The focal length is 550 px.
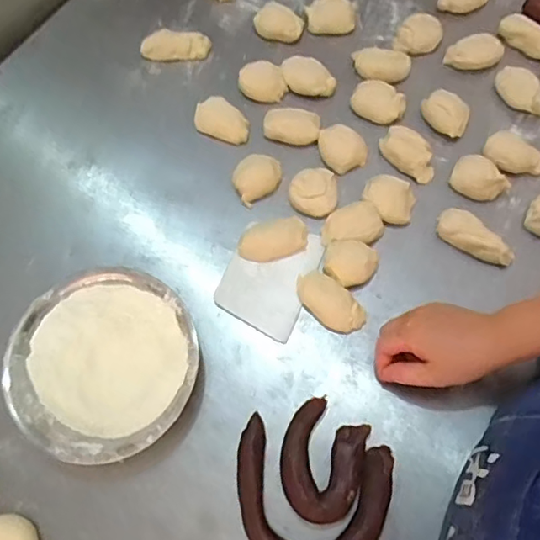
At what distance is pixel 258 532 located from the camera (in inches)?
20.24

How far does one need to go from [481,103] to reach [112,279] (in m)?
0.50

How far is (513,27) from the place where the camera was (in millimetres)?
713

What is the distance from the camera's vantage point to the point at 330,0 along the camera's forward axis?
2.420 feet

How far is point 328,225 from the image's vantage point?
63.0 centimetres

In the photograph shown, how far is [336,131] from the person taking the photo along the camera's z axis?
651mm

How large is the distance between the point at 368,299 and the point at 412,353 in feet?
0.32

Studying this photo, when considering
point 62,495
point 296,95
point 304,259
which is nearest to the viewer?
point 62,495

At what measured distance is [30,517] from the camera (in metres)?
0.54

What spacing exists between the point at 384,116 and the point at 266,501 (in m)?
0.47

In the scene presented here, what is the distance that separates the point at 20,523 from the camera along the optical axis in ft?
1.75

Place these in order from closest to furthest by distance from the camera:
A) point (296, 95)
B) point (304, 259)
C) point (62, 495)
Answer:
point (62, 495)
point (304, 259)
point (296, 95)

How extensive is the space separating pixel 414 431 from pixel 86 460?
12.71 inches

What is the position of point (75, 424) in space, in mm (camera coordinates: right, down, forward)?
(-198, 157, 555)

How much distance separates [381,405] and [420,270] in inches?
6.38

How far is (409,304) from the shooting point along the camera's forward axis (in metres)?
0.61

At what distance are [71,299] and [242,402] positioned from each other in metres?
0.21

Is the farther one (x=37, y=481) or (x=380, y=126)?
(x=380, y=126)

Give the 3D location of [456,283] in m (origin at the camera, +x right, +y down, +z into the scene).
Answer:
(0.211, 0.016, 0.619)

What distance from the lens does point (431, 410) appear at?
564mm

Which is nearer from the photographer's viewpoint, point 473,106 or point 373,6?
point 473,106

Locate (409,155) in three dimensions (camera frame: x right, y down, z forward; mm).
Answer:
(165, -136, 651)

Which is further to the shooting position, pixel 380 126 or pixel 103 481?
pixel 380 126
